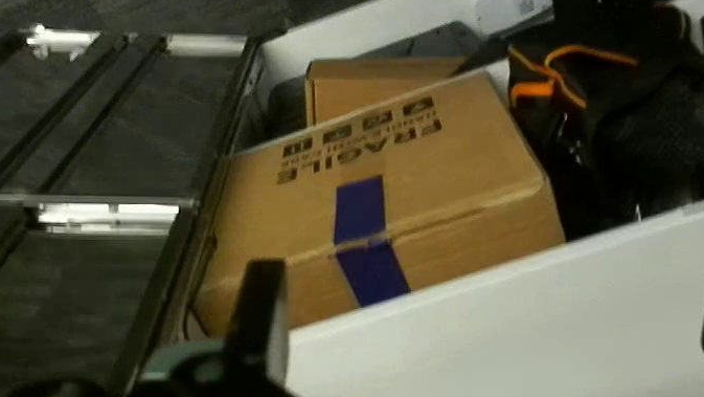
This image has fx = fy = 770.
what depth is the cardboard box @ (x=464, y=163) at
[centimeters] Roughly 73.0 cm.
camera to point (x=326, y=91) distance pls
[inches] It's about 43.2 in away.
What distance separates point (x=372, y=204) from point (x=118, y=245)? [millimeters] About 236 mm.
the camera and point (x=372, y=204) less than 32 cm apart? No
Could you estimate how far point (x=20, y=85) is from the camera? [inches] About 45.3 in.
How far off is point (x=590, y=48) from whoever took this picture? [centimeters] Close to 85.7 cm.
